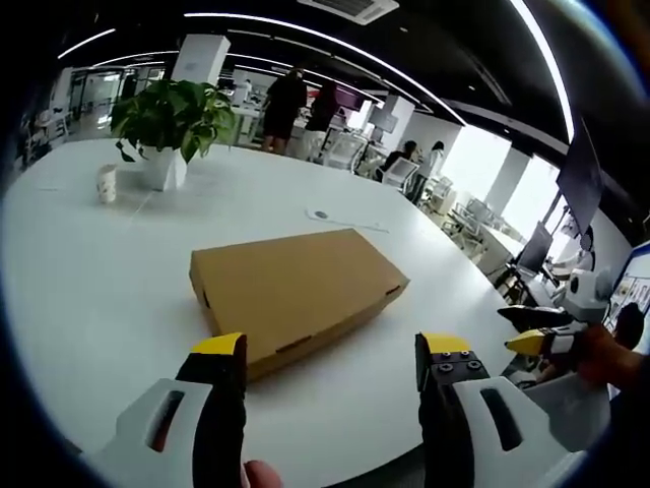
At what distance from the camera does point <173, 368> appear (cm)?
About 17.0 cm
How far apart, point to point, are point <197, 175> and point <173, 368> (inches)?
About 23.0 in
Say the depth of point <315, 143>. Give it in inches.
About 108.8 in
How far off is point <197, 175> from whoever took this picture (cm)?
About 56.0 cm
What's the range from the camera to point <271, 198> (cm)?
About 60.5 cm
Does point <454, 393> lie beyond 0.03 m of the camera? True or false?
True
